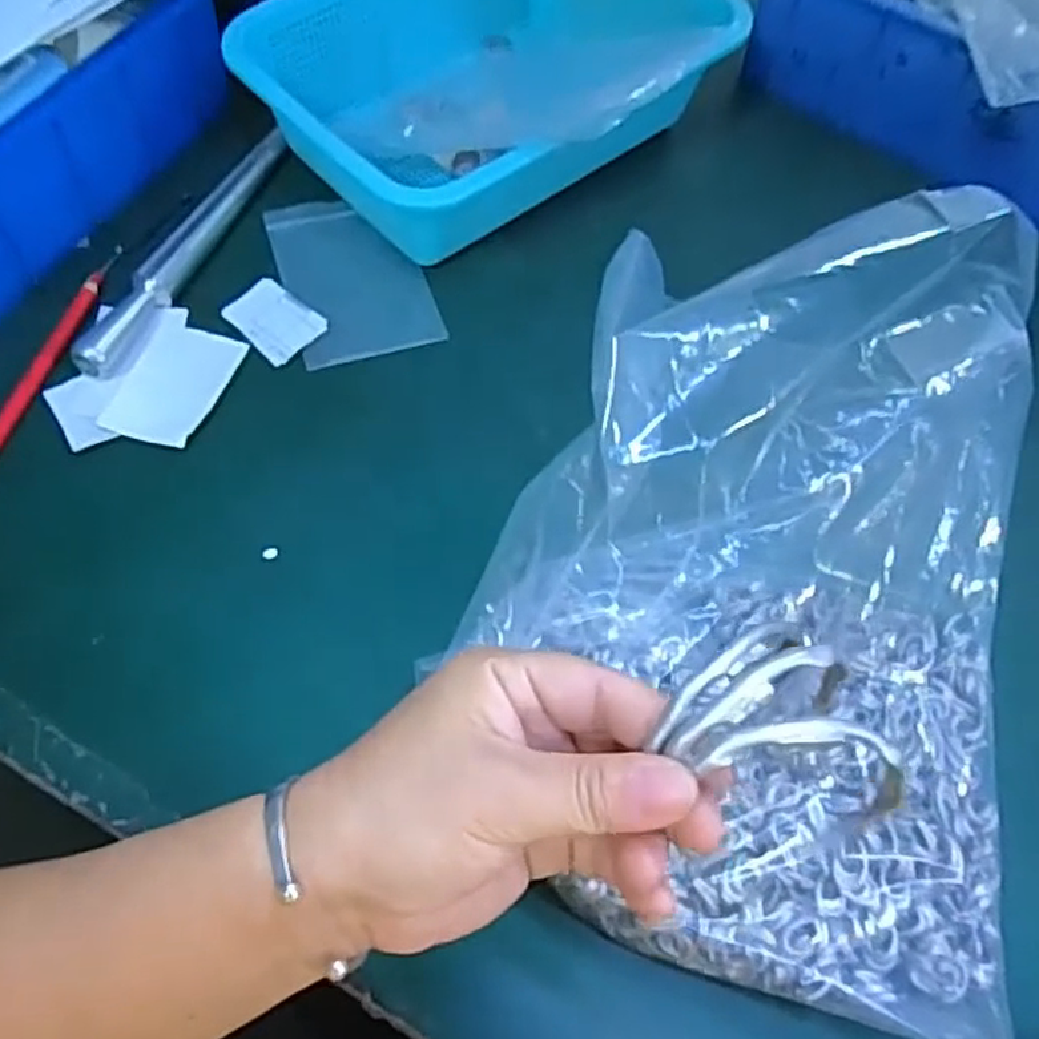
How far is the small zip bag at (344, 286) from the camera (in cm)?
52.1
